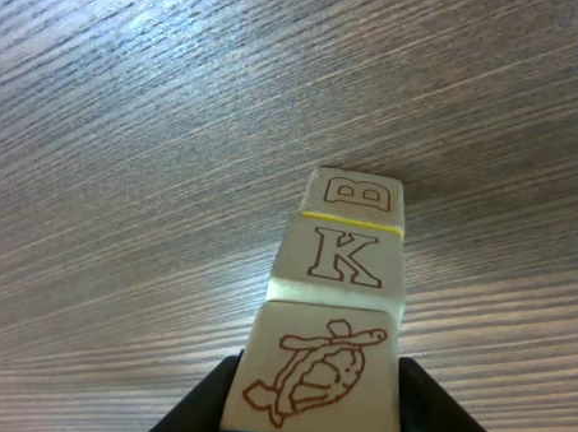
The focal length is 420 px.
how far is the hand from the pale wooden cube at x=311, y=402 at the finger tips
1. 4.7 cm
2. 2.2 cm
3. 1.0 cm
4. 10.1 cm
2
